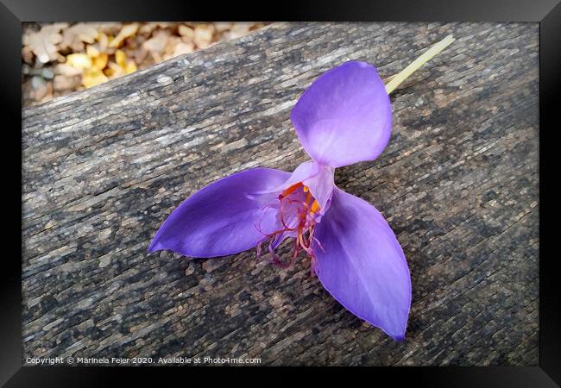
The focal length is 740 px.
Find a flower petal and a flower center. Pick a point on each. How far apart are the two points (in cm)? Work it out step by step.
Flower petal: at (364, 264), depth ~ 25.3 cm
Flower center: at (293, 222), depth ~ 25.4 cm
Difference in the image plane ~ 2.8 cm
Depth difference = 25.4 - 25.3 = 0.1 cm
Straight-line distance = sqrt(difference in the image plane**2 + depth difference**2) = sqrt(2.8**2 + 0.1**2) = 2.8 cm
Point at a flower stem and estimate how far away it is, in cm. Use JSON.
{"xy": [418, 63], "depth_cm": 27.4}
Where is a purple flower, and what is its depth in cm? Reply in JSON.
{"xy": [312, 203], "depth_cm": 24.9}
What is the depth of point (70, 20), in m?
0.270
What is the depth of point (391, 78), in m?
0.277
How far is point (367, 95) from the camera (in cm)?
23.3
